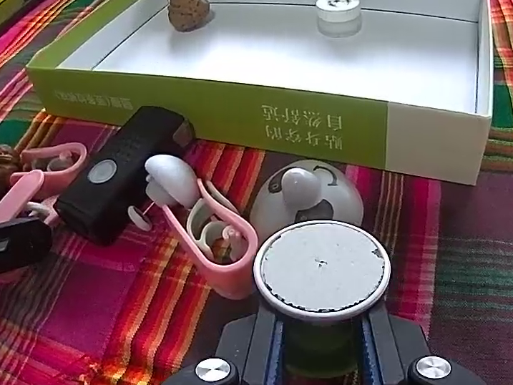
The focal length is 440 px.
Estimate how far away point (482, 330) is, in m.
0.129
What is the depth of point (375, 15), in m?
0.272
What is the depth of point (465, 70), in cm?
22.4
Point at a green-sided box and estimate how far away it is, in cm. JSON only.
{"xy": [384, 105], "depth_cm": 15.5}
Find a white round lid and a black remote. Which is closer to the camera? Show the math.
White round lid: pixel (320, 270), depth ≈ 10.7 cm
Black remote: pixel (94, 205), depth ≈ 15.3 cm
Compare the depths: 10.7 < 15.3
Closer to the camera: white round lid
